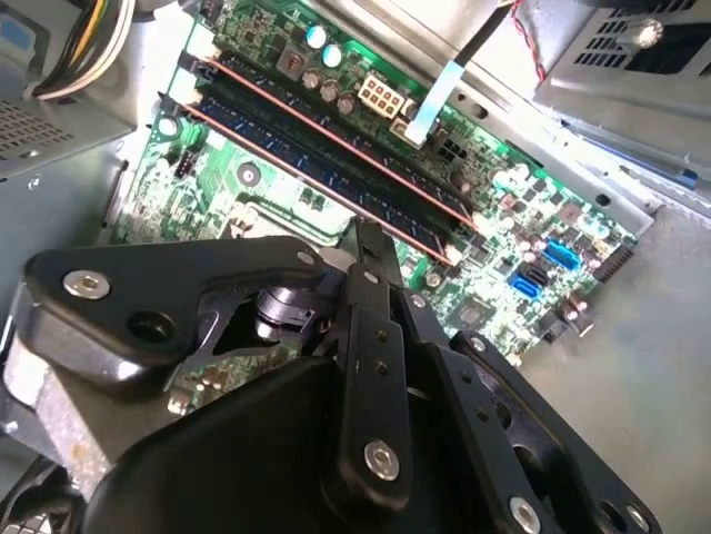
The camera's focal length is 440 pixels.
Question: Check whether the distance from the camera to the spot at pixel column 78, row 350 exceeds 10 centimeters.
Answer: nope

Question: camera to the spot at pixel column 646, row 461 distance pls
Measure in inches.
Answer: 7.1 inches

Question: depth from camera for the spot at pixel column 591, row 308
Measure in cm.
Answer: 24.4 centimeters

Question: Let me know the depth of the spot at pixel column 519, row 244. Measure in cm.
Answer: 22.8 centimeters

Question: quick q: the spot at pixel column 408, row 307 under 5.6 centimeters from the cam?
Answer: nope

